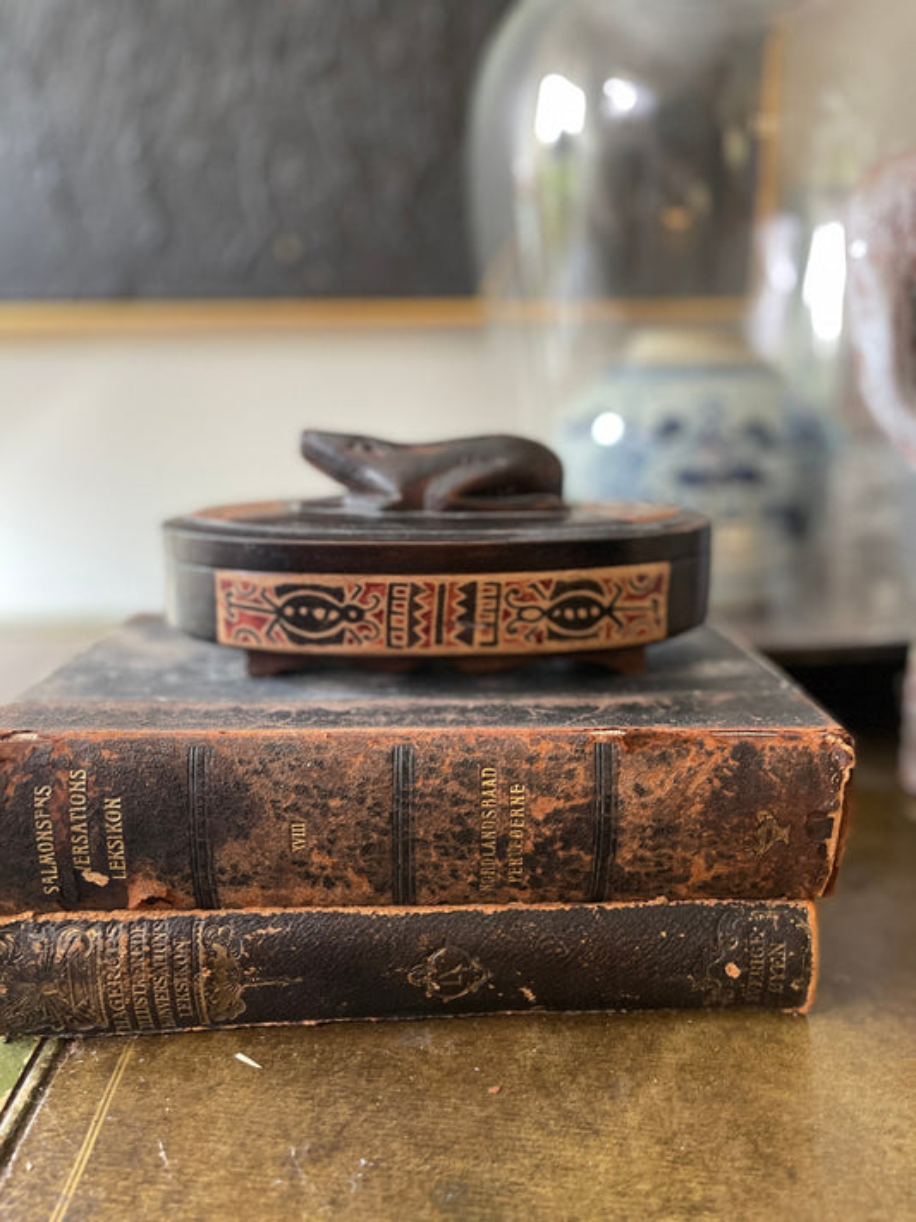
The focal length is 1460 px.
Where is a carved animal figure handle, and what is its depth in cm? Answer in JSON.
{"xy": [440, 471], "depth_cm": 48.3}
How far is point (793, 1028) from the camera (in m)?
0.413
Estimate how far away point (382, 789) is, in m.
0.405
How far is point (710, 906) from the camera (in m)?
0.415
